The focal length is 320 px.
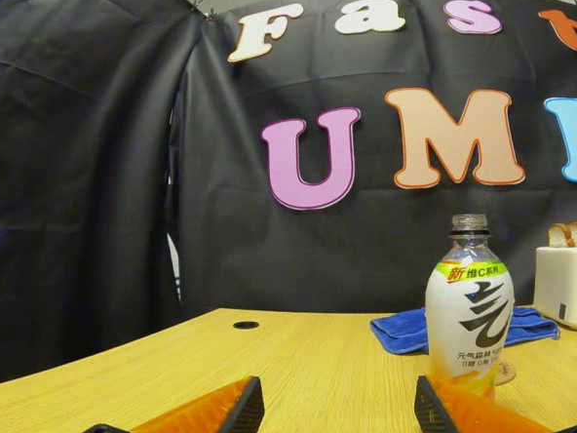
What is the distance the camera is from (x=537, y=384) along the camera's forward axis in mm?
206

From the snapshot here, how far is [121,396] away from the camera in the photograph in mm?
263

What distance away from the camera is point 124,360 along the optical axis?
38.2 cm

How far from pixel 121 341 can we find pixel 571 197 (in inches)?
48.15

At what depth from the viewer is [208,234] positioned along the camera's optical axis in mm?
800

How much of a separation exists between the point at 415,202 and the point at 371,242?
15.5 centimetres

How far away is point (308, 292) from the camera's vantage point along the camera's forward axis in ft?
2.559

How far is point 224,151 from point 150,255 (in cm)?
37.5

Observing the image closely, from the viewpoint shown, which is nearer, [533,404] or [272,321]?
[533,404]

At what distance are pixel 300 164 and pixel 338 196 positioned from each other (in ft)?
0.495

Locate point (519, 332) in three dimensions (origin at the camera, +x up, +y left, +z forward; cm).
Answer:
(-20.5, -36.2, 36.1)

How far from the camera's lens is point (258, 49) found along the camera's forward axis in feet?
3.082

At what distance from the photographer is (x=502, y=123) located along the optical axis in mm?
633

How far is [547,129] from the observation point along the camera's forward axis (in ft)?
1.954

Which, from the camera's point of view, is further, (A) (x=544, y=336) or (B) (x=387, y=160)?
(B) (x=387, y=160)

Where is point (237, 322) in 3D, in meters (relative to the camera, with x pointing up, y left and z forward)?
(-0.255, 0.117, 0.634)

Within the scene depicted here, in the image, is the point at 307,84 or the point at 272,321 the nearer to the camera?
the point at 272,321
